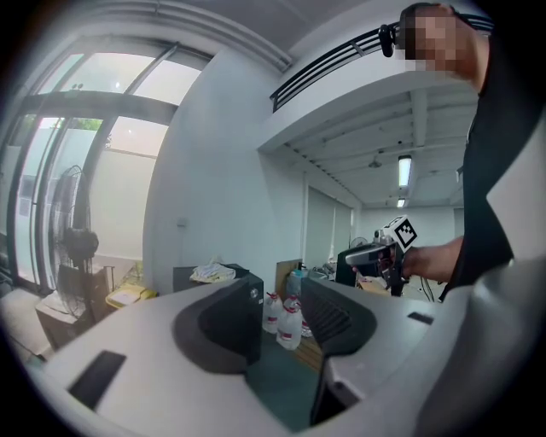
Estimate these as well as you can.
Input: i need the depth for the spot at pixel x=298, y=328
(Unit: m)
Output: 1.08
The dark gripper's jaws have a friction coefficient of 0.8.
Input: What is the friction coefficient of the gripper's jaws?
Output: The friction coefficient of the gripper's jaws is 0.8.
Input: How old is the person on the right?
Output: The photo can't tell that.
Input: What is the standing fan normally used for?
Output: It is used to blow air around to cool people or a room.
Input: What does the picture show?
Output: A fisheye view past dark gripper jaws of a white room with tall windows, a standing fan, plastic bottles, and a person on the right holding a device with a black-and-white marker.
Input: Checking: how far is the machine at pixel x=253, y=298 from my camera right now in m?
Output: 0.80
